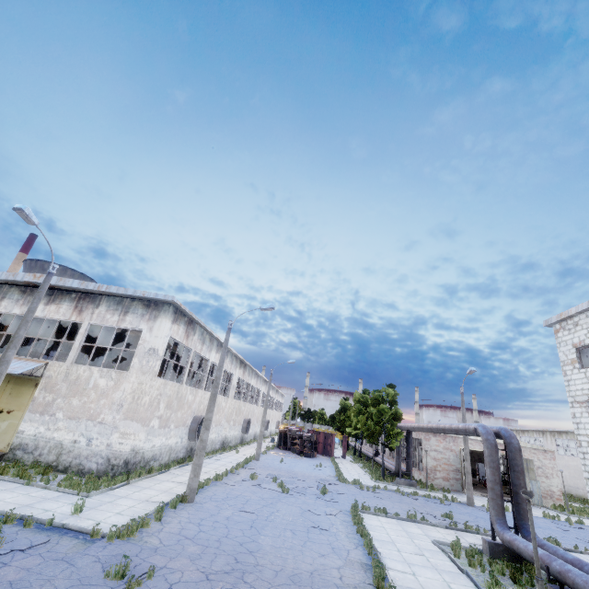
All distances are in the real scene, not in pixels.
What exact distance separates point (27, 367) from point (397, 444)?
29.7 m

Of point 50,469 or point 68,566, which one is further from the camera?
point 50,469

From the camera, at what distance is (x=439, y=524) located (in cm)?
1658

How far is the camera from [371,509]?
17.4 meters

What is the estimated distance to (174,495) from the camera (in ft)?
47.5

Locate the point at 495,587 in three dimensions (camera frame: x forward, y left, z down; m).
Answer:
(9.31, -6.36, 9.27)

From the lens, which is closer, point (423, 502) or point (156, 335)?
point (156, 335)

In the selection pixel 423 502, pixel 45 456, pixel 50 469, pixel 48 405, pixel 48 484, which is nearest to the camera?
pixel 48 484

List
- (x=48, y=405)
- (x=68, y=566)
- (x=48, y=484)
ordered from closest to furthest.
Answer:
(x=68, y=566)
(x=48, y=484)
(x=48, y=405)

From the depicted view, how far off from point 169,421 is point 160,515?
376 inches

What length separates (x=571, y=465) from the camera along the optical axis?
38.7 metres

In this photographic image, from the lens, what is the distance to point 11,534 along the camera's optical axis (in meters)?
8.66

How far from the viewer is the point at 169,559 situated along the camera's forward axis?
862 centimetres

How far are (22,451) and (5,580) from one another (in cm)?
1245

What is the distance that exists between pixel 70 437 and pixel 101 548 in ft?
32.4

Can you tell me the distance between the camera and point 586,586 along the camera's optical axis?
828 cm

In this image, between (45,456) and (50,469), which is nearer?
(50,469)

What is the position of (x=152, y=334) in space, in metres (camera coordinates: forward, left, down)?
(18.05, 8.71, 2.45)

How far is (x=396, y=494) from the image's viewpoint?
75.5ft

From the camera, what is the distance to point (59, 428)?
16219 mm

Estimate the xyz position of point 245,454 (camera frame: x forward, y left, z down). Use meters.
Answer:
(32.22, 5.39, 17.47)

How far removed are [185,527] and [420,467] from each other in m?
29.3

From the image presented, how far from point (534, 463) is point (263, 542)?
3214 centimetres
